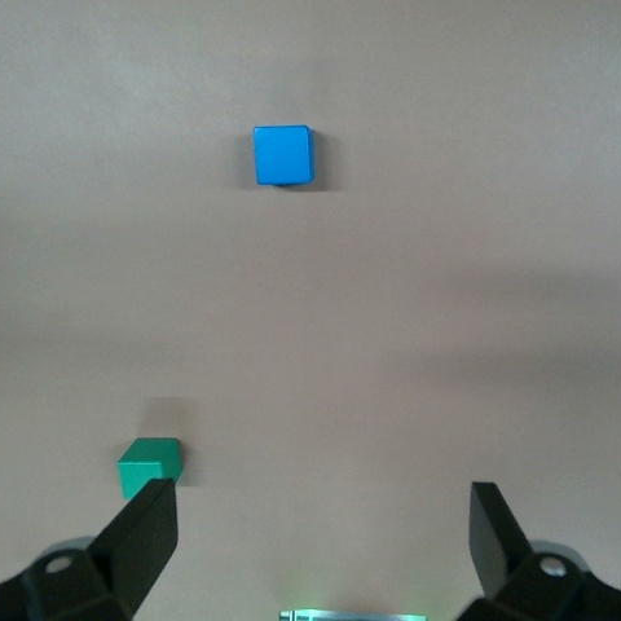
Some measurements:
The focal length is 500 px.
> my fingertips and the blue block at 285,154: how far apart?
13.7 in
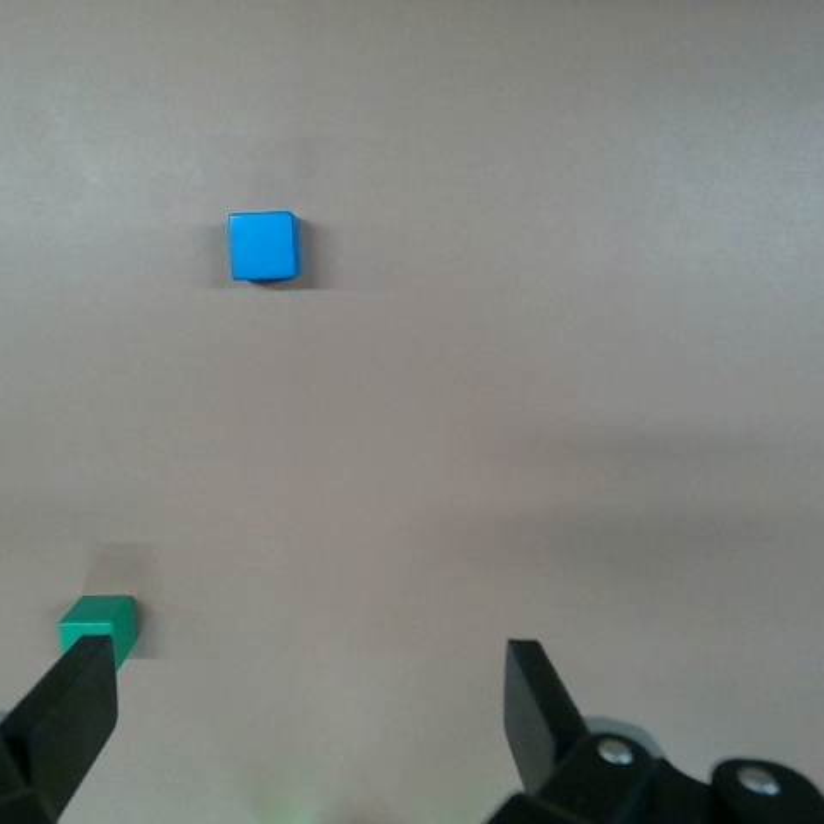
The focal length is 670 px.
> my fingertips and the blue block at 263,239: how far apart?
15.6 in
